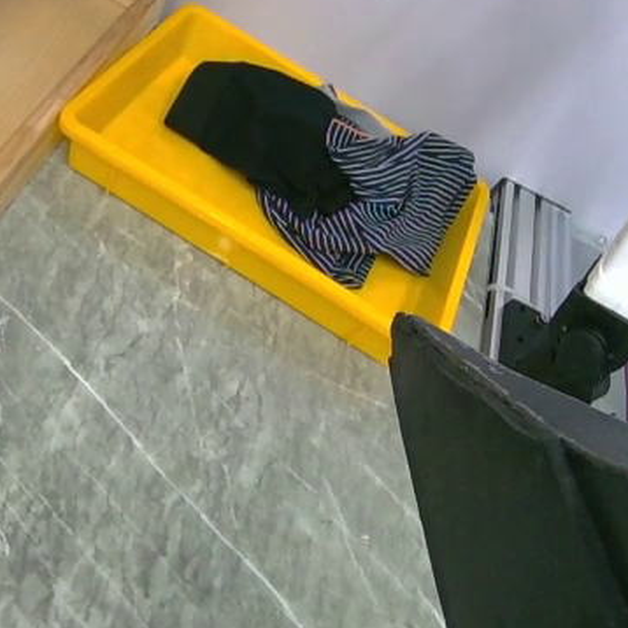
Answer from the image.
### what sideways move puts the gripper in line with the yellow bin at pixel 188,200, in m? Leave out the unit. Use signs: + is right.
-0.023

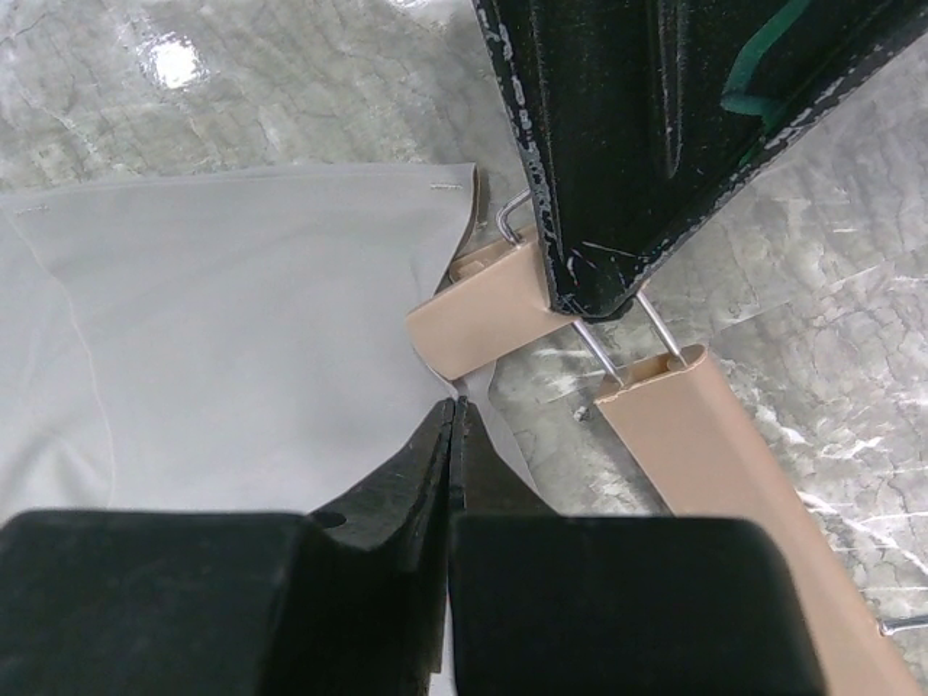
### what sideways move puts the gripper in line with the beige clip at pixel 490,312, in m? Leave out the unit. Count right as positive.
0.009

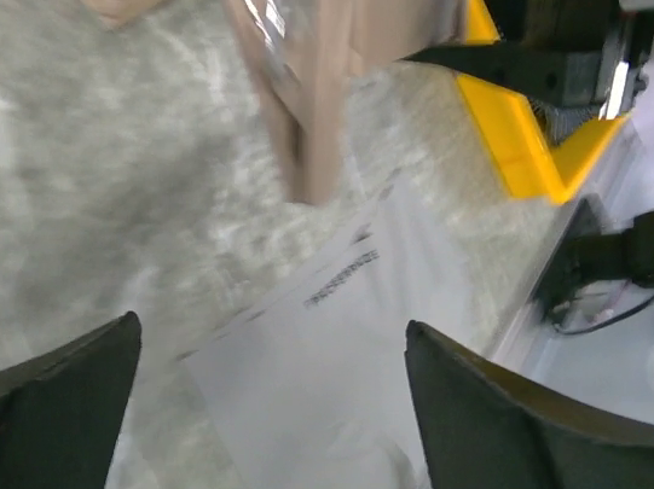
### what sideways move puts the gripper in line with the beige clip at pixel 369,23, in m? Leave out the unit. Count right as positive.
0.030

